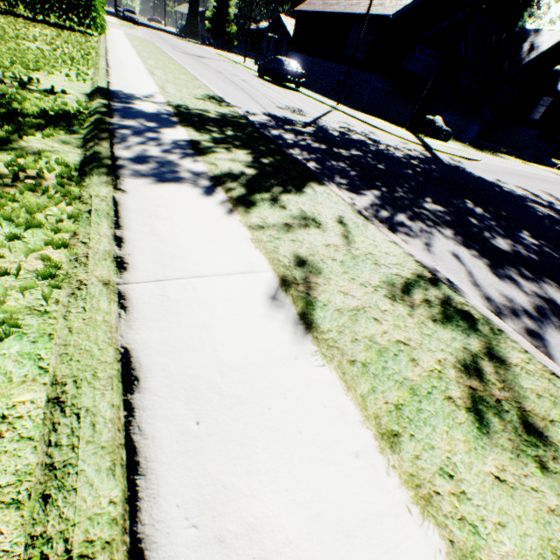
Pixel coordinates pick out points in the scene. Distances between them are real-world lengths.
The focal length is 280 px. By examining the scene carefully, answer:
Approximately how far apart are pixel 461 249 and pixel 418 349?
295cm

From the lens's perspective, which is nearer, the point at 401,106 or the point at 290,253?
the point at 290,253

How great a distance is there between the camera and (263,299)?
2.15 m

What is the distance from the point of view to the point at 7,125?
3.55 meters

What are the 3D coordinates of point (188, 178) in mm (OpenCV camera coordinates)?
(-1160, -1293, 3551)

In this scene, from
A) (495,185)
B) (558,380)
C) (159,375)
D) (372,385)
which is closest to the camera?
(159,375)

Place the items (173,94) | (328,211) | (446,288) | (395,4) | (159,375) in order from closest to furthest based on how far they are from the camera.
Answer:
1. (159,375)
2. (446,288)
3. (328,211)
4. (173,94)
5. (395,4)

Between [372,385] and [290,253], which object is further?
[290,253]

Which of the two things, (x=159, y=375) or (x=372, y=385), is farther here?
(x=372, y=385)

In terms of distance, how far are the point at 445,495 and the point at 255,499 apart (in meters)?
0.95

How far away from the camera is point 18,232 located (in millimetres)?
2182

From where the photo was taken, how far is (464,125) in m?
30.9

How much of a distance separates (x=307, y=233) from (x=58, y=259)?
7.49ft

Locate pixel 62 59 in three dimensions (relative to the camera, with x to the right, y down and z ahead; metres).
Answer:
(-5.95, -6.04, 7.66)

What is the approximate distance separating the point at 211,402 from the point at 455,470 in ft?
4.40

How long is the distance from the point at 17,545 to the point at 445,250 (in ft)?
15.8

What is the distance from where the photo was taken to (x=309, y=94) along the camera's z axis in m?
20.0

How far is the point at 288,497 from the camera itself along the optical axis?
47.8 inches

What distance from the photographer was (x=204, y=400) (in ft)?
4.74

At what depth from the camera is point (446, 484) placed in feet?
4.66

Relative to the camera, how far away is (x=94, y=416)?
1.26m

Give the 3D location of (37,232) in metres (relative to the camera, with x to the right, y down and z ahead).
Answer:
(-1.94, -0.38, 2.23)

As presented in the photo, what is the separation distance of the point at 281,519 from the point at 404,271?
8.46 ft
